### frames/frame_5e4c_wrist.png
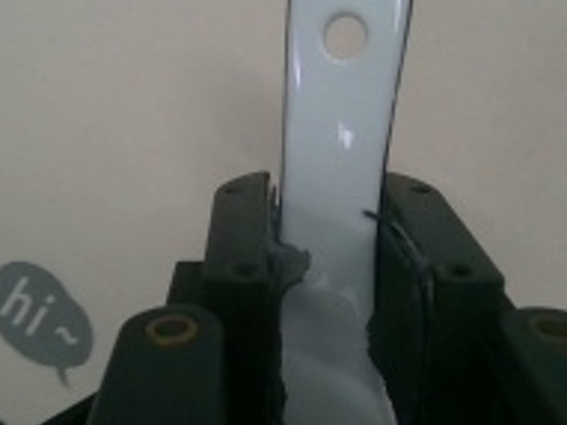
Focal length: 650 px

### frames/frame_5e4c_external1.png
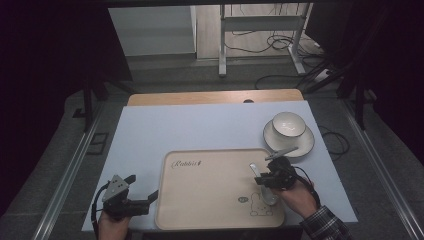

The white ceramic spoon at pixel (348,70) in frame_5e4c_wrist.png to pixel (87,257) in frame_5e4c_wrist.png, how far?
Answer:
about 91 millimeters
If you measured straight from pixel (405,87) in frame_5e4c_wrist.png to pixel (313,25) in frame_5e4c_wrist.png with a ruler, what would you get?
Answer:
about 68 millimeters
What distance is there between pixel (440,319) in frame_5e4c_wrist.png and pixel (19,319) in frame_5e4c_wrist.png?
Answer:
about 111 millimeters
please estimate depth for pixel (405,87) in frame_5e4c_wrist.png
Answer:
about 146 millimeters
